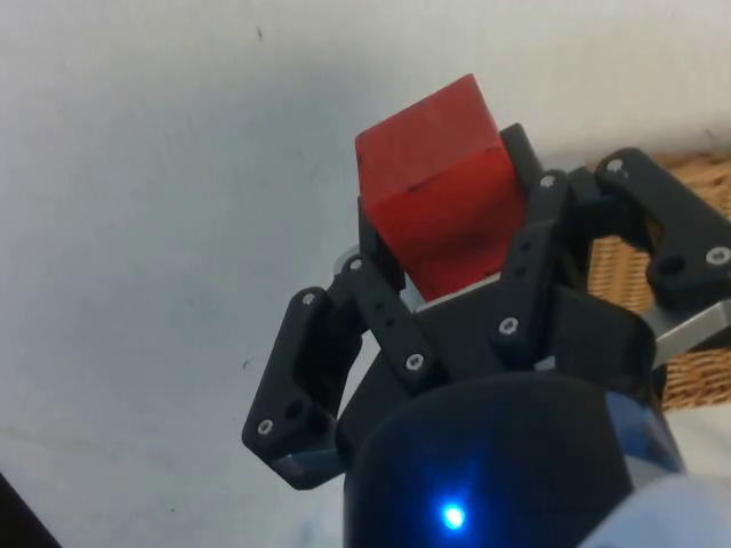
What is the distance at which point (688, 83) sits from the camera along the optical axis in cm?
38.0

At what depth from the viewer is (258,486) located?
62.0cm

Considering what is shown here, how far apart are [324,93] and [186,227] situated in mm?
123

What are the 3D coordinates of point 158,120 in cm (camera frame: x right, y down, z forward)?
(-11.4, -9.0, 37.9)

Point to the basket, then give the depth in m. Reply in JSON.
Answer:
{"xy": [639, 297], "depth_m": 0.462}

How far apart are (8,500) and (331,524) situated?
28.7 cm

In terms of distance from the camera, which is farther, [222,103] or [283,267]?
[283,267]

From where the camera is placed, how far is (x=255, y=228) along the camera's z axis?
43.0 cm

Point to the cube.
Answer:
(441, 194)

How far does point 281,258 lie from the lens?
44.7cm

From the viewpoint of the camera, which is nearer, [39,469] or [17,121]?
[17,121]

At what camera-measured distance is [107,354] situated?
0.498 m

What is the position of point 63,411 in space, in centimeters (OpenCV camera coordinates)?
(-23.3, 9.6, 53.7)

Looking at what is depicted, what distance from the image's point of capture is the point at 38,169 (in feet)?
1.299

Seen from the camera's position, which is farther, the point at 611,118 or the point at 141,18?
the point at 611,118

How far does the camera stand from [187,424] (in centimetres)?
55.5

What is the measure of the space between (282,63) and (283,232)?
10.9 centimetres

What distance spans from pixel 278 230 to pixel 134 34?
13.7cm

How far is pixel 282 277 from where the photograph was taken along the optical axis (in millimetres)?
458
